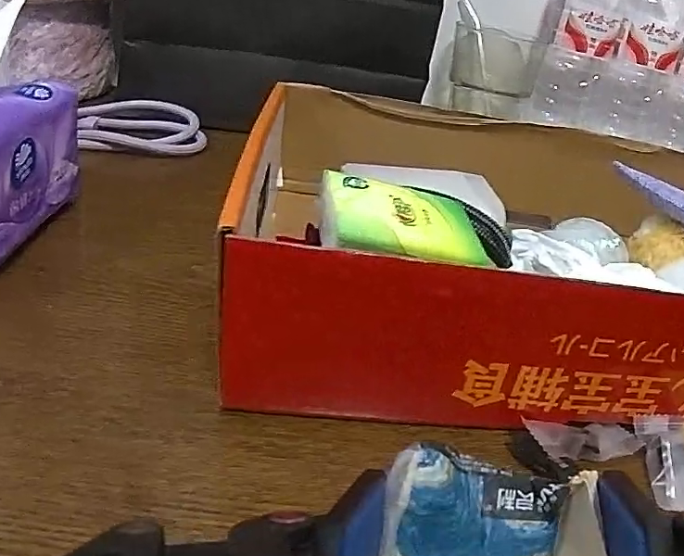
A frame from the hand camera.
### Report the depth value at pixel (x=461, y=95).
around 0.615 meters

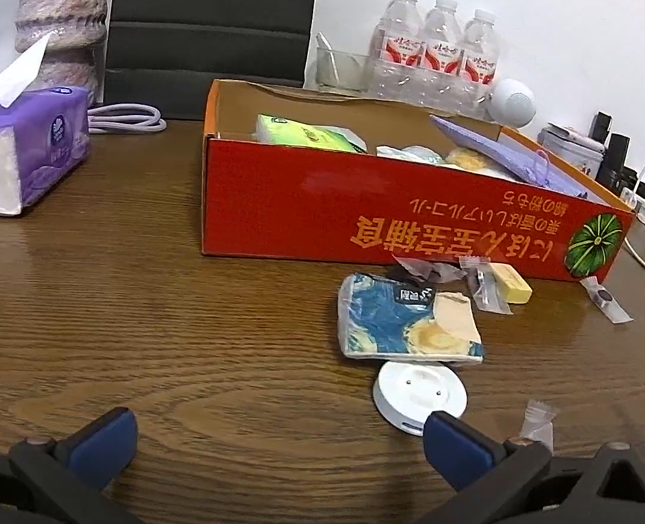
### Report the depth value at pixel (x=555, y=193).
around 0.275 meters

